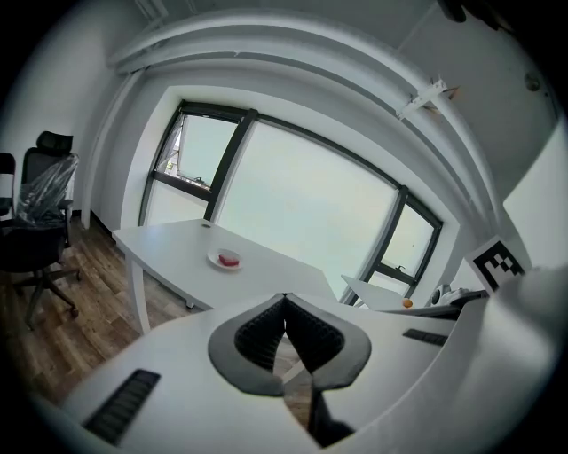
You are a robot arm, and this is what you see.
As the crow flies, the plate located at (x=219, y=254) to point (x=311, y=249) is 89.3 cm.
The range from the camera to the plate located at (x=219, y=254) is 47.9 cm.
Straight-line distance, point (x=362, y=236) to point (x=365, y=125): 95.7 cm.
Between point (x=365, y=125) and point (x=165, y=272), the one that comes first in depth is point (x=165, y=272).
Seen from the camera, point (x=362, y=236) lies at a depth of 119.4 cm.
